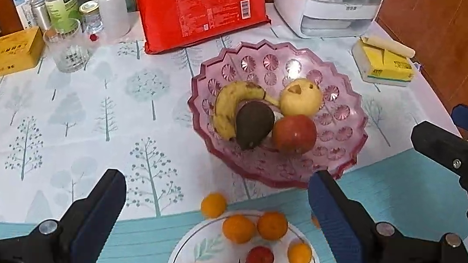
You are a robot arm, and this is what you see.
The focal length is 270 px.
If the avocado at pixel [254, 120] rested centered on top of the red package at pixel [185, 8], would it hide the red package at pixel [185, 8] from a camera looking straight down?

no

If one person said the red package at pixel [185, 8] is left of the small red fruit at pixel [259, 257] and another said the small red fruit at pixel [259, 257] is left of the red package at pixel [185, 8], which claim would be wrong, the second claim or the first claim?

the second claim

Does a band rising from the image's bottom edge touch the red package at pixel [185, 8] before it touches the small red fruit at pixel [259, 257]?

no

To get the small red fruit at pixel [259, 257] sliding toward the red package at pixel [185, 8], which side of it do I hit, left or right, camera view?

right

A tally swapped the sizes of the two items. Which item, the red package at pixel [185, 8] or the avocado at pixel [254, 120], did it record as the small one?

the red package

